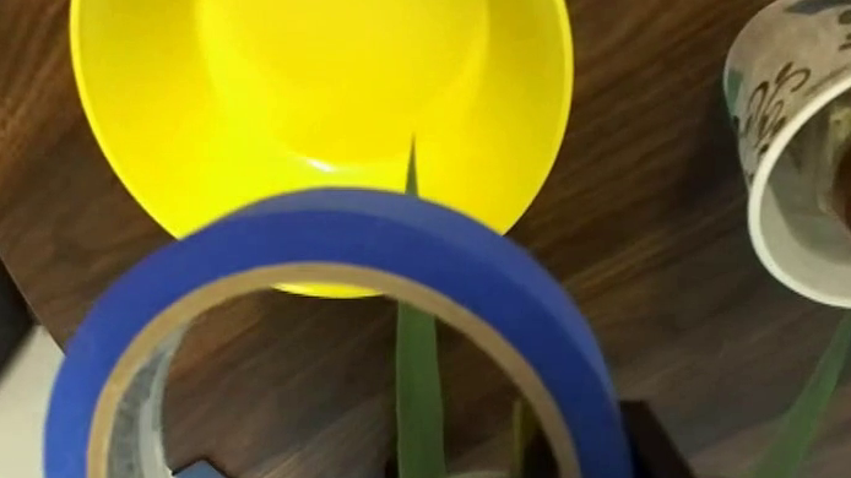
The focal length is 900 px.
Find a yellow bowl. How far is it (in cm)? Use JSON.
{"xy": [292, 45], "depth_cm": 37.0}
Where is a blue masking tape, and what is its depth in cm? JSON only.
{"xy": [385, 242], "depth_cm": 13.5}
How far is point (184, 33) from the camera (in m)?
0.355
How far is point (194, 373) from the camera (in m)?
0.496
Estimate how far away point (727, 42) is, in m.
0.363
